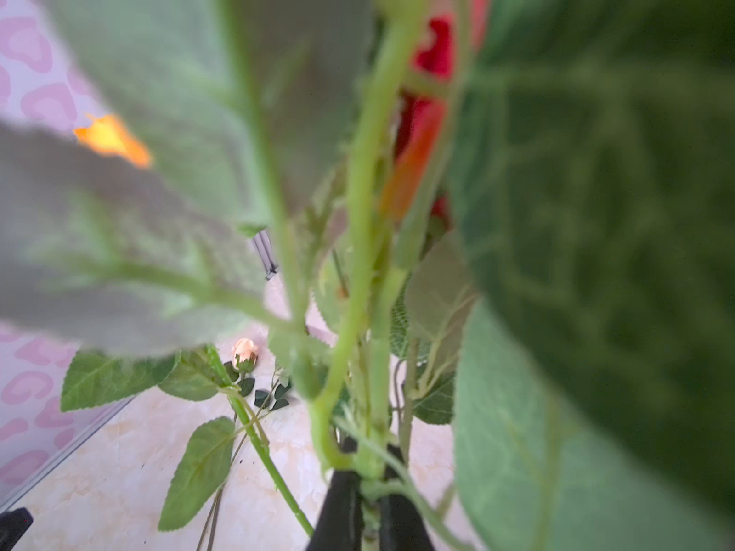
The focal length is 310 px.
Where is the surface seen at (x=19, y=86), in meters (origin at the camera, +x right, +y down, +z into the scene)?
(-0.506, -0.259, 0.448)

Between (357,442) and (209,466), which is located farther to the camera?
(209,466)

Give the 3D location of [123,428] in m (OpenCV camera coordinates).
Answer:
(-0.429, 0.251, 0.539)

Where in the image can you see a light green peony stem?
(359, 239)

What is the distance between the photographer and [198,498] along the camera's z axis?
0.14 m

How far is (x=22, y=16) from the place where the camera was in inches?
17.18

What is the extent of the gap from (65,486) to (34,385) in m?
0.17

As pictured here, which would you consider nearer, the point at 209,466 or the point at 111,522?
the point at 209,466

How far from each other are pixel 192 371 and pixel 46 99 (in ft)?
1.94

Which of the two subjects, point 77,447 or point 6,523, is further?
point 77,447

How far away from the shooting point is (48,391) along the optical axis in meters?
0.55

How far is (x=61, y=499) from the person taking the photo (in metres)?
0.46

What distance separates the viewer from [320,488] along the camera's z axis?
0.42 m

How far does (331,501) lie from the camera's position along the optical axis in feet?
0.22

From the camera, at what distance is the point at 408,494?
7.0 centimetres

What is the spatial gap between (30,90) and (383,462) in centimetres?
69.9

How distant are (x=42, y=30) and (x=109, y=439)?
606 mm

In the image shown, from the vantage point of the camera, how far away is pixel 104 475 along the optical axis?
47.8 centimetres
